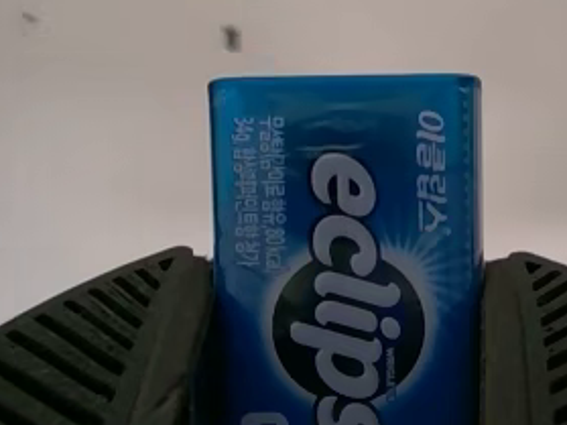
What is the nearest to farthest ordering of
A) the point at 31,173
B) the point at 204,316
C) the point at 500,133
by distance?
the point at 204,316 → the point at 500,133 → the point at 31,173

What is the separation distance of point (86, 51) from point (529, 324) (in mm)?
167

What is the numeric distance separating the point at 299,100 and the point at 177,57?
0.120 m

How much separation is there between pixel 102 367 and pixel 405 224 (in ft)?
0.143

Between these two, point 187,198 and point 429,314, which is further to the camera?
point 187,198

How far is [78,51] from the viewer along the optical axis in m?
0.231

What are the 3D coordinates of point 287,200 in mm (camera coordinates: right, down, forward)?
(1, -2, 113)

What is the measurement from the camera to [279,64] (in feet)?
0.720

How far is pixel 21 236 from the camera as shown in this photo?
0.233 metres

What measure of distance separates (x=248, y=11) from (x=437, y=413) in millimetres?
143

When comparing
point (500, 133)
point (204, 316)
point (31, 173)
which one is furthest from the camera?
point (31, 173)

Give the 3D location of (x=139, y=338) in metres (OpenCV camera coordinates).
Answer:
(-0.018, 0.016, 0.104)

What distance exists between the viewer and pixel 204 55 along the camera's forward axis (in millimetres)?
224

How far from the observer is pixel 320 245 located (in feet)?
0.367

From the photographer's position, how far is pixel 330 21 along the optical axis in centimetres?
21.7

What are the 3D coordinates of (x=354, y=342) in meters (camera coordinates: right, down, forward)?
(0.010, 0.018, 0.111)

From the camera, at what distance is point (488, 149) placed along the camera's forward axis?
8.21 inches

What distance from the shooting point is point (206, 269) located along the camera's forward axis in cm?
12.0

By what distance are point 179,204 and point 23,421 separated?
13.8 cm

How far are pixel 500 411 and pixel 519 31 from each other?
0.147 metres

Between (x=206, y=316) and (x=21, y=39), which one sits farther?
(x=21, y=39)

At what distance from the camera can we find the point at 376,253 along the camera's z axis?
0.111m

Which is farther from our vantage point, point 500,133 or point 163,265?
point 500,133
